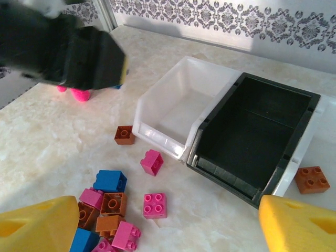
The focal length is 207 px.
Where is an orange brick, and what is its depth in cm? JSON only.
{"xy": [311, 179], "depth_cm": 27.7}
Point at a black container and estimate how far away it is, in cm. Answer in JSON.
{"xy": [251, 126], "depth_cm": 37.4}
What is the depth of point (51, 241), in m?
0.073
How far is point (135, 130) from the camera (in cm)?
37.3
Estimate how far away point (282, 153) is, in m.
0.253
